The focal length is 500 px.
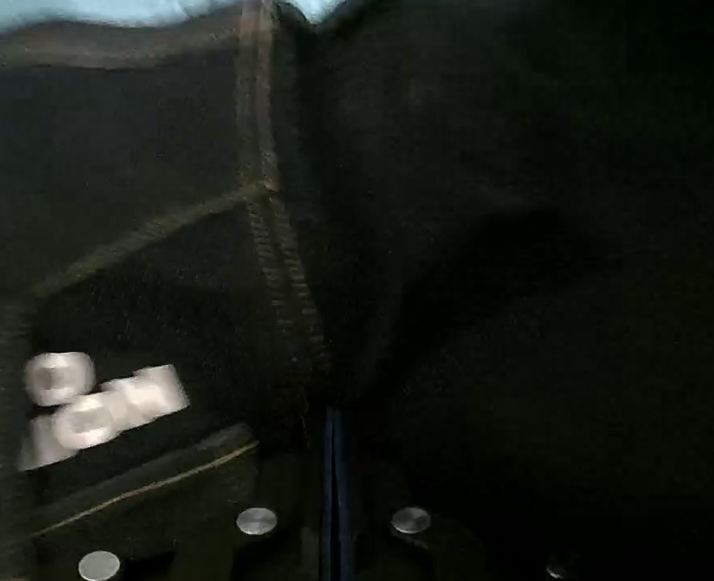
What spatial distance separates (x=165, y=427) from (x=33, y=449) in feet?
0.126

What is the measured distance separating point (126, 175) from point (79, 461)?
0.273 feet

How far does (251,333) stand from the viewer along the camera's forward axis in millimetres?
131

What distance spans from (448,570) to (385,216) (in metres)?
0.091

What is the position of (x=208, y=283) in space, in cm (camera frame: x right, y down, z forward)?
(-4.0, -0.2, 13.2)

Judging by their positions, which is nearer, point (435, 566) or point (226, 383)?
point (435, 566)

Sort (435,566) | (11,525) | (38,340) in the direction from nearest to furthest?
1. (435,566)
2. (11,525)
3. (38,340)

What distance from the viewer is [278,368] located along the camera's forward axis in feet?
0.426

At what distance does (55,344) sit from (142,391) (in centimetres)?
2.9

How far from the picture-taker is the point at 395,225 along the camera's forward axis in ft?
0.429

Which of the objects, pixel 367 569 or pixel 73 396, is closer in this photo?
pixel 367 569

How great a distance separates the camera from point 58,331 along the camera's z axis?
0.390ft

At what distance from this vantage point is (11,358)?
0.112 meters

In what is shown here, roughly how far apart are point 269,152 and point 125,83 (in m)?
0.058

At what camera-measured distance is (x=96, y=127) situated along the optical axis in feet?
0.447

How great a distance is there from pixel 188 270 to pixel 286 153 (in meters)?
0.045

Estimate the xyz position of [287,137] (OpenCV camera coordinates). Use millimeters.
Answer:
(-21, -46, 144)

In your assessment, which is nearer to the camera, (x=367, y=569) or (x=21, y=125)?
(x=367, y=569)

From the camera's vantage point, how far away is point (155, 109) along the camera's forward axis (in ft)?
0.466

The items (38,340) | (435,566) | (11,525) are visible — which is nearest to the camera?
(435,566)

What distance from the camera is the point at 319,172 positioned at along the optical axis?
0.463ft

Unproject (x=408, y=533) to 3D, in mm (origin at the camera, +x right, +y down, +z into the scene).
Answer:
(9, 42, 79)

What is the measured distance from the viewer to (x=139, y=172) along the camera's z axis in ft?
0.444
